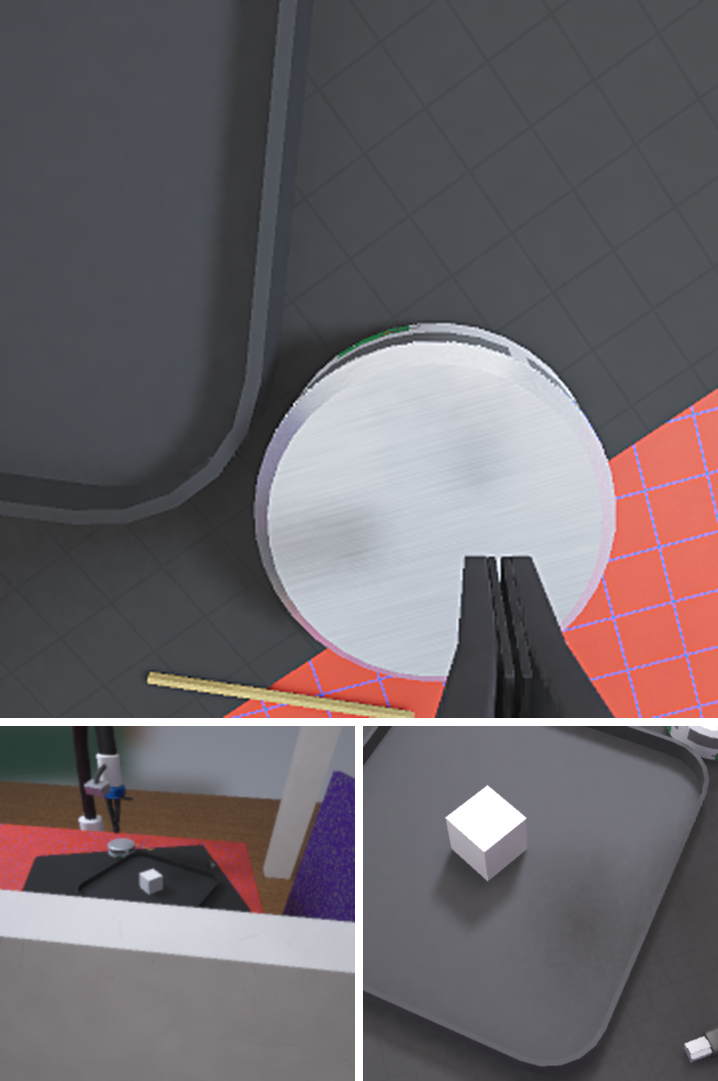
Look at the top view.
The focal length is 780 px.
A straight line from the can seen at (427, 491) to the surface at (587, 403) would be 56 millimeters long.
Of the surface at (587, 403) and the can seen at (427, 491), the shallower in depth is the can seen at (427, 491).
The photo places the surface at (65, 96) at a depth of 200 millimeters.
The depth of the surface at (366, 48) is 193 millimeters.
Between the surface at (50, 573) and the surface at (471, 551), the one lying at greater depth is the surface at (50, 573).
The distance from the camera to the surface at (188, 184) is 201 millimeters.
Judging by eye, the surface at (144, 467) is 218 millimeters from the camera.
